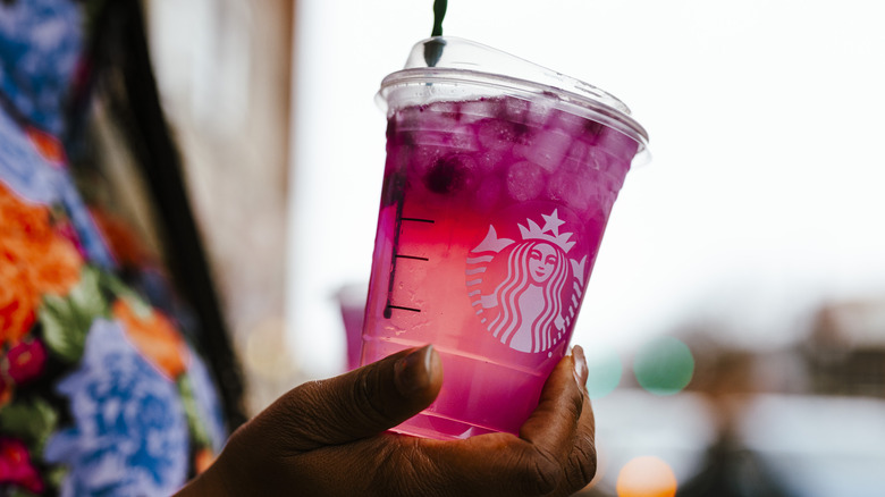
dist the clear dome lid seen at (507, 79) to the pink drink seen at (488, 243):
0.06 m.
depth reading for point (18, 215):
0.35 m.
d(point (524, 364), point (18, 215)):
0.24 m.
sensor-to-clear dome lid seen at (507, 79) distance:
0.28 m.
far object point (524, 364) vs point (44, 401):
Point (44, 401).
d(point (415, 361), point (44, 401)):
0.21 m.
